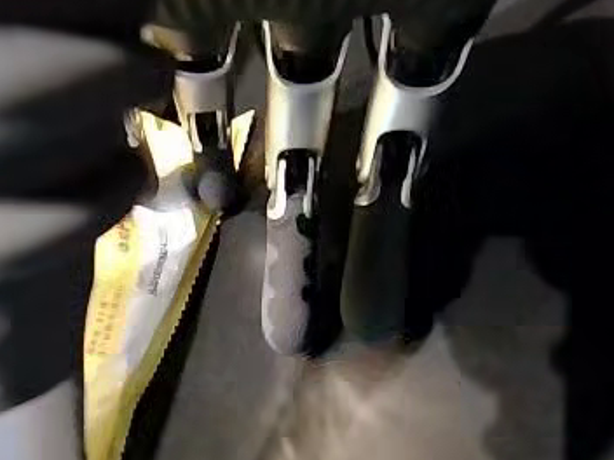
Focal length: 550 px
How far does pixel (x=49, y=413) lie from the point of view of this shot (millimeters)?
61 mm
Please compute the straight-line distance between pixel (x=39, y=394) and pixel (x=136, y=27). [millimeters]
42 mm
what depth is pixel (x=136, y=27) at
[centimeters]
5.6 cm
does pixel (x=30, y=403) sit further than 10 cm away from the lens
nope
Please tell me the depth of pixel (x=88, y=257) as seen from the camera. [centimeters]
6.0 cm
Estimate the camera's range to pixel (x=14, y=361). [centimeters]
5.6 cm
